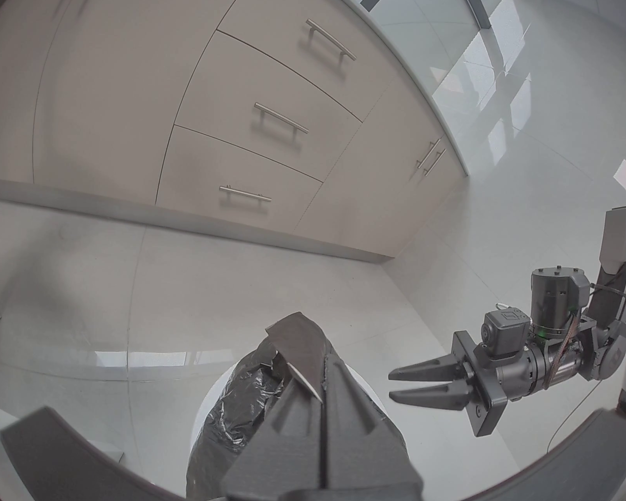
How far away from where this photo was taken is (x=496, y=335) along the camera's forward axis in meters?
0.122

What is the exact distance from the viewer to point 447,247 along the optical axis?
984mm

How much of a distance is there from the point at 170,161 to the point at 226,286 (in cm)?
36.3

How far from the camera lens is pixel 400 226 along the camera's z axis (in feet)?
3.307

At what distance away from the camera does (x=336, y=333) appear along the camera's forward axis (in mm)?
635

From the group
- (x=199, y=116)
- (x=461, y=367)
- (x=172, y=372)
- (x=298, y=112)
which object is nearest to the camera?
(x=461, y=367)

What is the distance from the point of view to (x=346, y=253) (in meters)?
1.084

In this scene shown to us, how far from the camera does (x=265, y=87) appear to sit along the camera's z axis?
14.97 inches

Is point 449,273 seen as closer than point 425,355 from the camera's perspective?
No

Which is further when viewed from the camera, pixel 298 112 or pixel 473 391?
pixel 298 112

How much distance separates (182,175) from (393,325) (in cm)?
96.6

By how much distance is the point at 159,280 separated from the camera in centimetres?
43.9

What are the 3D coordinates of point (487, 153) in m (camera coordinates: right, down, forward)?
(0.961, -0.546, 0.823)

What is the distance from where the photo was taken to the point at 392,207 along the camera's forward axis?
872 millimetres

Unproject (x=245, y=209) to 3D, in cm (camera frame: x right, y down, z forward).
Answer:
(-20.3, -12.6, 59.2)

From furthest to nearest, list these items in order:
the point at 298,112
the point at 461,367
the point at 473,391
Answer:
the point at 298,112, the point at 461,367, the point at 473,391

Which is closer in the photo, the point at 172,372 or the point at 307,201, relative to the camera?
the point at 172,372

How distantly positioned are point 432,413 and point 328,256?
0.830 meters

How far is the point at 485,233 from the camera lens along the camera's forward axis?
32.72 inches

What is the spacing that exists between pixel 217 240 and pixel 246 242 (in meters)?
0.116

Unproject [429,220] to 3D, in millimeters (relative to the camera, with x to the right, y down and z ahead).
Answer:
(687, -179, 1083)

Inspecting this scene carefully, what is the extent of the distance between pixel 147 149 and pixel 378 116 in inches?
24.91

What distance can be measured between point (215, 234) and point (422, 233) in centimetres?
109.0
